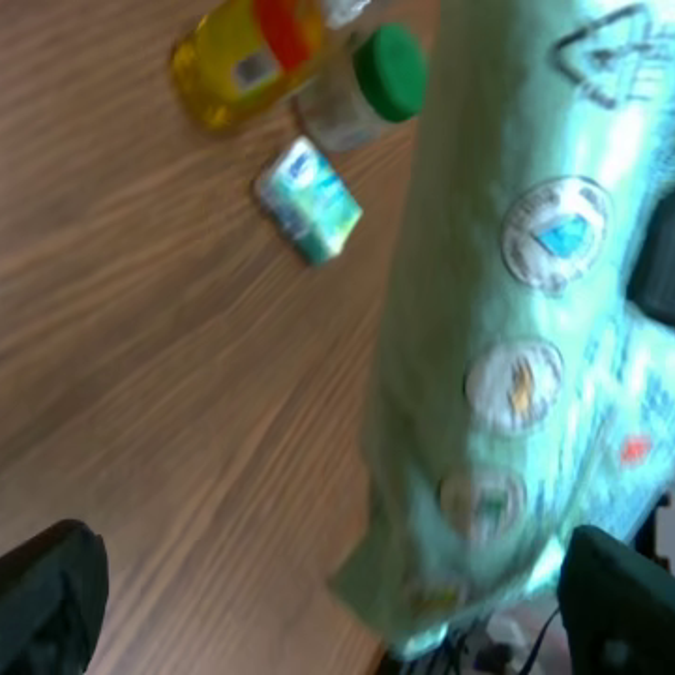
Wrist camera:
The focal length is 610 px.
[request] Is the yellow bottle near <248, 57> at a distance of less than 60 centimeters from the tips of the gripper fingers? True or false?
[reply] true
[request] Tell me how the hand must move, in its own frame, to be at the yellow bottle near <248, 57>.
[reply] left by 4.2 centimeters; up by 6.4 centimeters; forward by 30.9 centimeters
